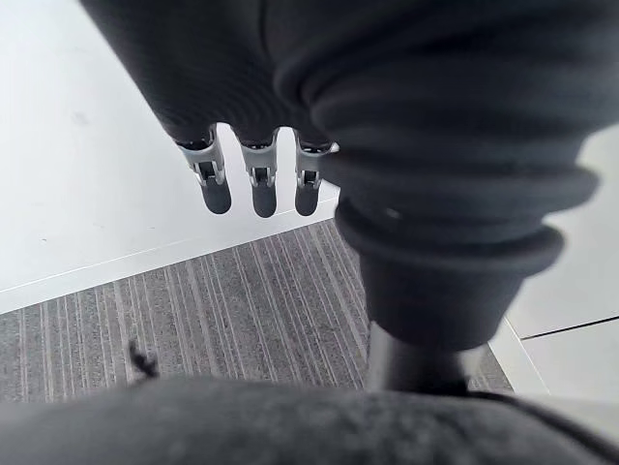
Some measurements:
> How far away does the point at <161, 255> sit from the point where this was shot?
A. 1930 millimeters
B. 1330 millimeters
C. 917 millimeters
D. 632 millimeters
D
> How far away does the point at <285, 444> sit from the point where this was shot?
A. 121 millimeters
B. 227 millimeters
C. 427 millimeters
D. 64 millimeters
D
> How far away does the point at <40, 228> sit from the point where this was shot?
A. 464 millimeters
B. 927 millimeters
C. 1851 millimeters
A
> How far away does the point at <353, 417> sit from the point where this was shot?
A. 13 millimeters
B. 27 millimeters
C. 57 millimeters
C
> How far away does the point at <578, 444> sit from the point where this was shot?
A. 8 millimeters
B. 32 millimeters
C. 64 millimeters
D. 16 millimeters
C
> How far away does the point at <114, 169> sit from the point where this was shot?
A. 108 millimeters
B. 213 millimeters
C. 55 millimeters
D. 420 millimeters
D
